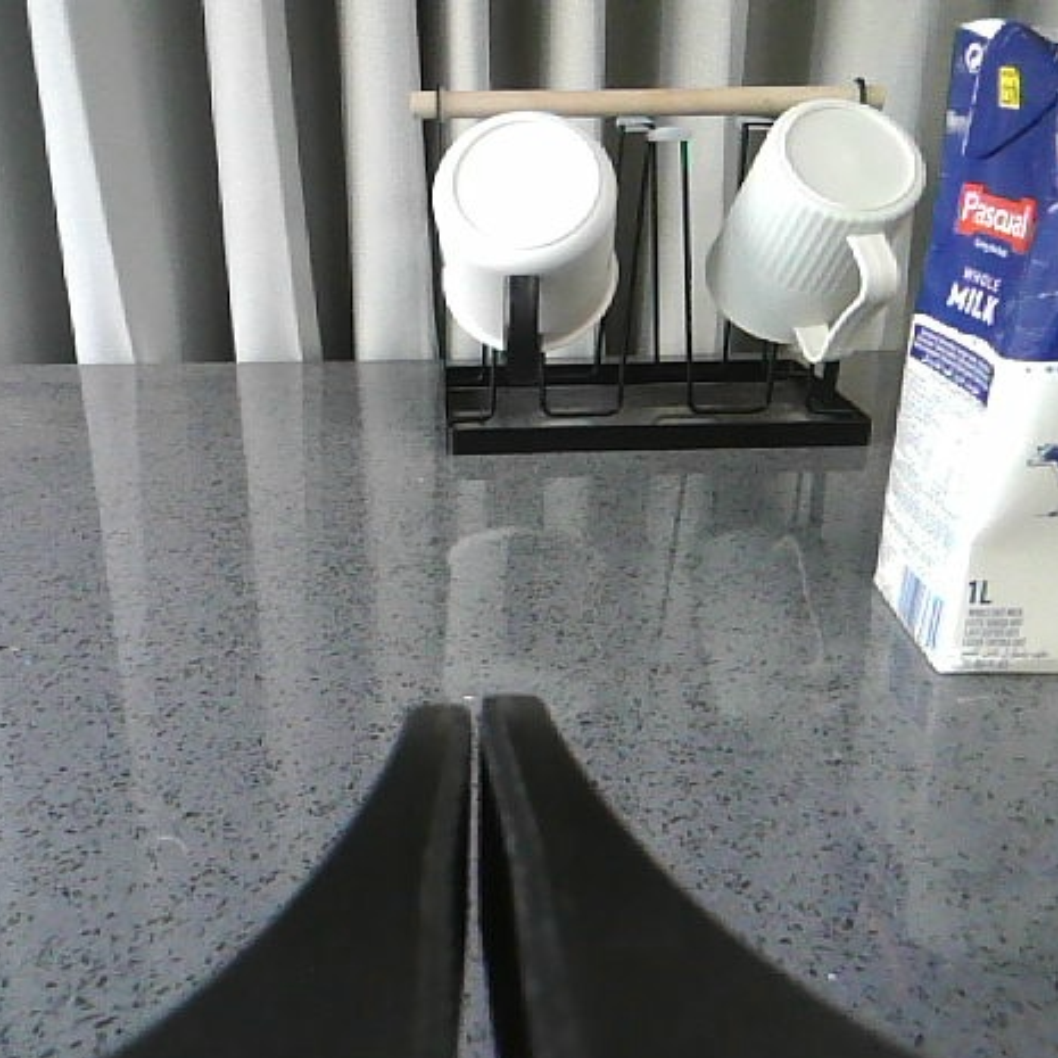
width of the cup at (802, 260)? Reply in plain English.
The true width of the cup at (802, 260) is 8.6 cm.
